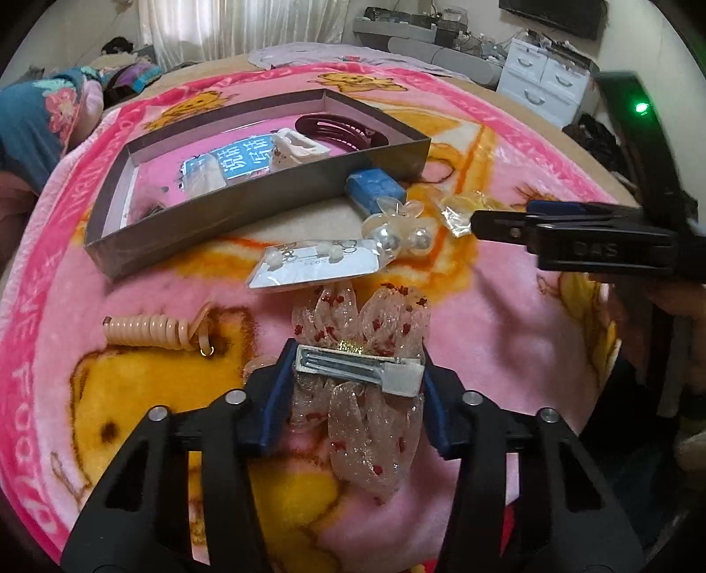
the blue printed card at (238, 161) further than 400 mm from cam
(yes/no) no
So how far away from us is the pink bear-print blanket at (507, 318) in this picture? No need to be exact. It's 150 mm away.
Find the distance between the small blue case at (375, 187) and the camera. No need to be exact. 188 mm.
